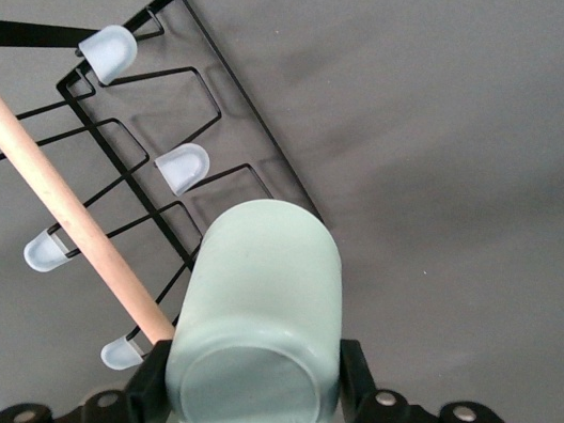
0.19 m — is the point at (156, 134) closer than that to the camera? Yes or no?
No.
What's the additional depth of the point at (53, 141) compared with the point at (259, 365)? Answer in a sentence.
The distance from the camera to the point at (53, 141) minus the distance to the point at (259, 365) comes out to 0.238 m.
Compute the norm of the vector from the point at (476, 47) to the point at (408, 385). Answer in a sentence.
The 3D distance between the point at (476, 47) and the point at (408, 385) comes to 0.320 m.
The point at (535, 388) — depth? Answer in a sentence.
Measured from the camera, the point at (535, 388) is 0.408 m away.
Let me check the distance from the point at (156, 134) to the point at (53, 141). Answer in a sentence.
The point at (156, 134) and the point at (53, 141) sit about 0.096 m from each other.
Estimate depth: the point at (476, 47). Answer in a sentence.
Looking through the camera, the point at (476, 47) is about 0.312 m away.
From where this photo was taken, how far away is the point at (408, 385)? Answer in a sentence.
From the viewpoint of this photo, the point at (408, 385) is 0.420 m away.
What's the distance from my viewpoint to the point at (172, 302)? Answer in a sentence.
The camera is separated from the point at (172, 302) by 0.413 m.
